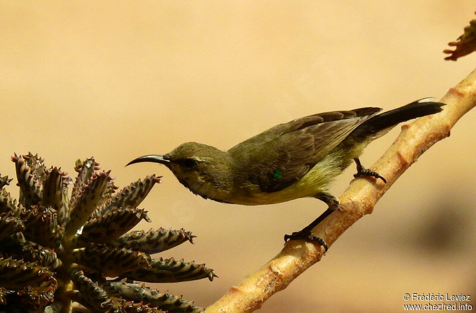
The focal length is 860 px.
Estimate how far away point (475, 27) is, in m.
0.192
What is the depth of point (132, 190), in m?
0.240
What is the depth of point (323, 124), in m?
0.315
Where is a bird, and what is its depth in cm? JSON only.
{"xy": [288, 160], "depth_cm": 31.1}
